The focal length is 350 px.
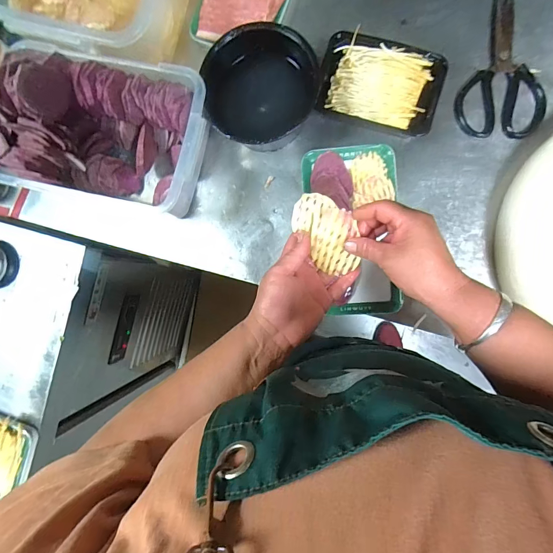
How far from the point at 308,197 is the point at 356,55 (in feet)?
0.955

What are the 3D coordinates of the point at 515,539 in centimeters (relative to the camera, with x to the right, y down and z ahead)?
(10.1, 11.2, 15.1)

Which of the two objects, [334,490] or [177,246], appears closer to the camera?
[334,490]

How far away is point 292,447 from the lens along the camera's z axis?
0.634 feet

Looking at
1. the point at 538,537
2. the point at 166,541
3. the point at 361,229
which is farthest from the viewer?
the point at 361,229

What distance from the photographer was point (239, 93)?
550 mm

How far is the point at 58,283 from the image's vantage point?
583 mm

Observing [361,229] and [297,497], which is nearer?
[297,497]

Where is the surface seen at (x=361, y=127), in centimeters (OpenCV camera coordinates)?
(13.6, -23.8, 56.5)

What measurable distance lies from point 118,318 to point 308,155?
0.531 meters

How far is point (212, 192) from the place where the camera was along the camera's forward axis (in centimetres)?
58.5

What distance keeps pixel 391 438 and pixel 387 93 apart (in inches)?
19.30

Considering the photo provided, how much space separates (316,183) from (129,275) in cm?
46.1

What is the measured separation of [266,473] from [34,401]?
59.1cm

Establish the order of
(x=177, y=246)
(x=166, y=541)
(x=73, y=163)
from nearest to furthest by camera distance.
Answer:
(x=166, y=541), (x=73, y=163), (x=177, y=246)

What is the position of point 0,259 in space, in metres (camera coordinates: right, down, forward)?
(-0.459, -0.029, 0.590)

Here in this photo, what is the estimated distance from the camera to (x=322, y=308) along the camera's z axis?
0.408 m

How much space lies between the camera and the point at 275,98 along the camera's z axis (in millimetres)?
559

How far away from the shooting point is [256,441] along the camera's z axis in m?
0.199

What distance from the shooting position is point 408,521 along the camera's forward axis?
159 mm

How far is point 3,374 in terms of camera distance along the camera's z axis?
1.989 feet

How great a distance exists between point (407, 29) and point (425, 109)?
0.511 feet
